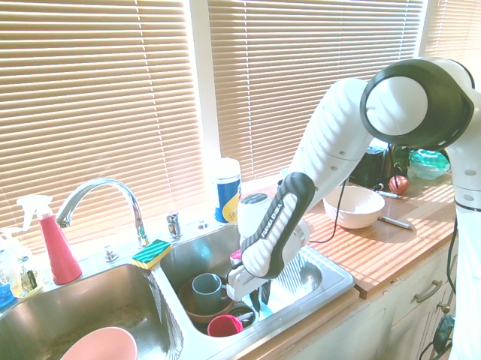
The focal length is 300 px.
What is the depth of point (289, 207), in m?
0.529
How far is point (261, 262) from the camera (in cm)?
58.5
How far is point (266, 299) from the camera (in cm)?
83.1
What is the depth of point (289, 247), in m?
0.617
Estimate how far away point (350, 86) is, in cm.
45.8
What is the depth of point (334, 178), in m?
0.512
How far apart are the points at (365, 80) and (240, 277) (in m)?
0.512
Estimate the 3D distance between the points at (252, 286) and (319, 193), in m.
0.368
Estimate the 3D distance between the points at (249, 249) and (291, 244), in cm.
9.1
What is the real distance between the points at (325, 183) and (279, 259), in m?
0.178
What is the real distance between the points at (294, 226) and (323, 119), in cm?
19.5
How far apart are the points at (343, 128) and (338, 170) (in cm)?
7.4
